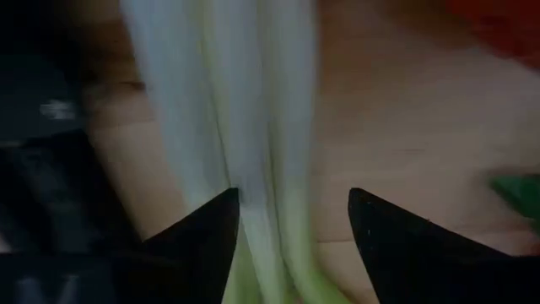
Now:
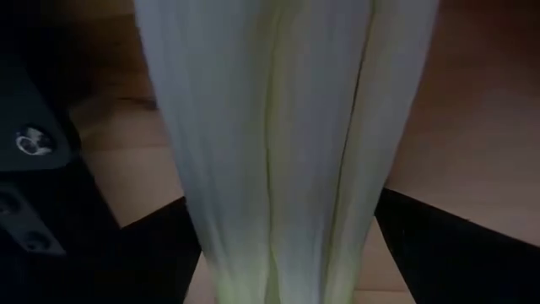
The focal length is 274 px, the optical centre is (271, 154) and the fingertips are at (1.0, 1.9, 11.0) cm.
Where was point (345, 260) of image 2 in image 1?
[291, 196]
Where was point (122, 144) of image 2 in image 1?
[120, 121]
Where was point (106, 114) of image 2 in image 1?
[108, 96]
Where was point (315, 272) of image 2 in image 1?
[263, 208]
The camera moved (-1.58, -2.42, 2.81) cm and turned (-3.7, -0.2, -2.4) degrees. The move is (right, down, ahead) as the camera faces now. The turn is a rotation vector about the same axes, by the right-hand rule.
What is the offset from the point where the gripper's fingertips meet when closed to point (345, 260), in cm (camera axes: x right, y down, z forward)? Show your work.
In image 1: (291, 196)
Lens distortion: small
Without the rotation = (291, 196) rotated by (3.7, 0.2, 2.4) degrees = (290, 179)
Shift in y = 179 − 260 = -81 px
Pixels from centre = 179 − 154 = 25 px
Depth = (focal length × move down − pixels from centre × move ahead) / shift = (274 × (-2.42) − 25 × 2.81) / (-81) = (-663.08 − 70.25) / (-81) = -733.33 / (-81) = 9.1 cm
Right of the camera = (x − centre x) × depth / focal length = (345 − 271) × 9.1 / 274 = 2.5 cm
Down from the camera = (y − centre y) × depth / focal length = (260 − 154) × 9.1 / 274 = 3.5 cm
Offset = (right, down, depth) − fingertips = (2.5, 3.5, 9.1) − (1.0, 1.9, 11.0) = (1.5, 1.6, -1.9) cm
Between the fingers? yes
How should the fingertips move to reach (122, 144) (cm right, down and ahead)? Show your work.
In image 1: (120, 121)
Lens distortion: small
Without the rotation = (120, 121) rotated by (3.7, 0.2, 2.4) degrees = (122, 97)
Shift in y = 97 − 144 = -47 px
Pixels from centre = 97 − 154 = -57 px
Depth = (focal length × move down − pixels from centre × move ahead) / shift = (274 × (-2.42) − (-57) × 2.81) / (-47) = (-663.08 − (-160.17)) / (-47) = -502.91 / (-47) = 10.7 cm
Right of the camera = (x − centre x) × depth / focal length = (122 − 271) × 10.7 / 274 = -5.8 cm
Down from the camera = (y − centre y) × depth / focal length = (144 − 154) × 10.7 / 274 = -0.4 cm
Offset = (right, down, depth) − fingertips = (-5.8, -0.4, 10.7) − (1.0, 1.9, 11.0) = (-6.8, -2.3, -0.3) cm
Between the fingers? no
